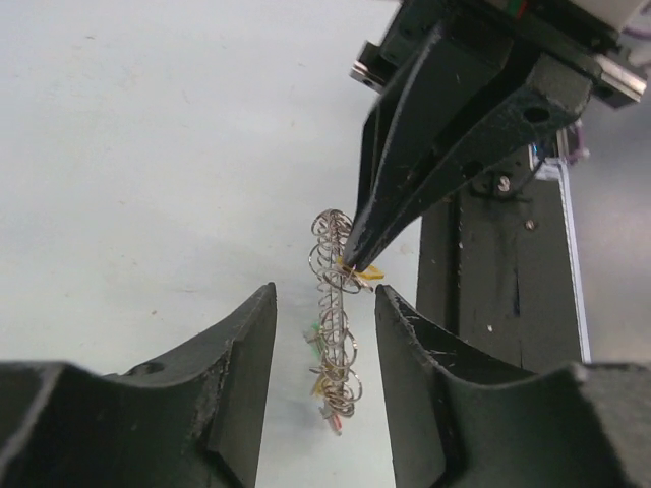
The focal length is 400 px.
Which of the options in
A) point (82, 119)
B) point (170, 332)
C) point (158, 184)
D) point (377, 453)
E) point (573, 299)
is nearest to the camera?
point (377, 453)

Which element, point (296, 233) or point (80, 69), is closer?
point (296, 233)

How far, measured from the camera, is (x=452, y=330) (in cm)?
39.1

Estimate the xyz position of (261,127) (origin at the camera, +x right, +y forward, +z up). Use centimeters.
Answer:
(-8.1, 48.1, 14.5)

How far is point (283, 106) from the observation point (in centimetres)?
49.7

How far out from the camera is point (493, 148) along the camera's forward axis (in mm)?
141

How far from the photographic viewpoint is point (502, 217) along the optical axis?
0.441 m

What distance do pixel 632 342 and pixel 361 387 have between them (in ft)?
0.899

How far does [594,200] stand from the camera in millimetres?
458

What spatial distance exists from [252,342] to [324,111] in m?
0.438

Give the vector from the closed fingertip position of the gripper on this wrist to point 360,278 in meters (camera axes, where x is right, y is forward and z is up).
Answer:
(0.018, 0.058, 0.002)

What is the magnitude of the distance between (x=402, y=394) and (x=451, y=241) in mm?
357

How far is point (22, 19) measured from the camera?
538 millimetres

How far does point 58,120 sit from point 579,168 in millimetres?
630

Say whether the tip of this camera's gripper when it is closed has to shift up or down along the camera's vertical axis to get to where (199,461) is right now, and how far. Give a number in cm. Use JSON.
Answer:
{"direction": "down", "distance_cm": 2.0}

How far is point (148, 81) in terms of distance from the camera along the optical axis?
1.653 ft

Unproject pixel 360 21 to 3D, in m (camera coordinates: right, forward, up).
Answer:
(0.046, 0.572, 0.327)

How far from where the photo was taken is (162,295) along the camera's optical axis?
0.386 metres

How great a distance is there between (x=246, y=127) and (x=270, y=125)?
0.093ft

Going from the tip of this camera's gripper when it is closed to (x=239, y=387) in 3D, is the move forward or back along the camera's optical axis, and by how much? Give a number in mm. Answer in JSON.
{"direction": "back", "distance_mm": 58}

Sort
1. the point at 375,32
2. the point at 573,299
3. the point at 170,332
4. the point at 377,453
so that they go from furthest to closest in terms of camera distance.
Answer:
the point at 375,32 → the point at 573,299 → the point at 170,332 → the point at 377,453

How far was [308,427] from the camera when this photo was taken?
1.125 ft

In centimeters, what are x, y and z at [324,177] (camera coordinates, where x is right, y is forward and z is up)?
(-0.5, 45.4, 8.0)

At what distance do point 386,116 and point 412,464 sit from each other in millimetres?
141

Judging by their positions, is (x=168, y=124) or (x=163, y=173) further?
(x=168, y=124)

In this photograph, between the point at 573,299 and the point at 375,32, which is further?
the point at 375,32

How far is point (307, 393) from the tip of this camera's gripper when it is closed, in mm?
234
